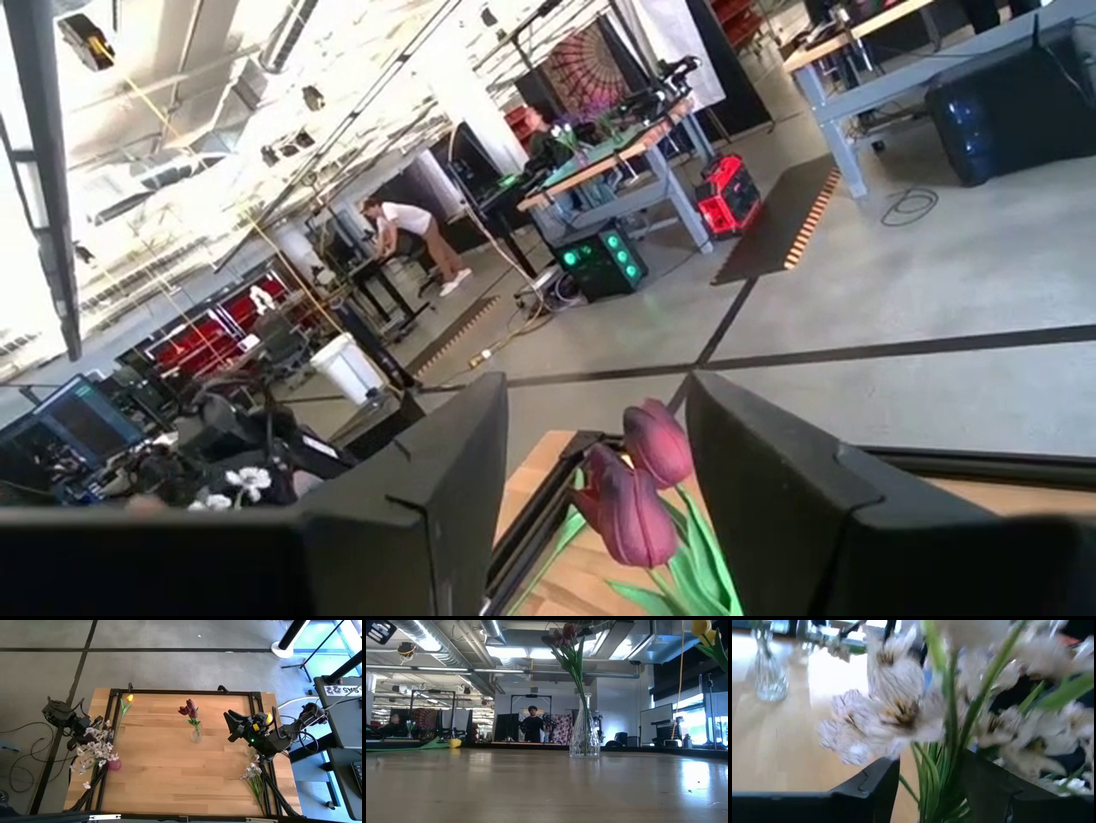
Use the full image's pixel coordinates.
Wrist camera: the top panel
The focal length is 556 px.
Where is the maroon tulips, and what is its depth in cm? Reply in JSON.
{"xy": [638, 484], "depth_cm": 26.1}
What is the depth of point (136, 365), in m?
4.65
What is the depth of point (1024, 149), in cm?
237.7
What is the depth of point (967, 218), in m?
2.28
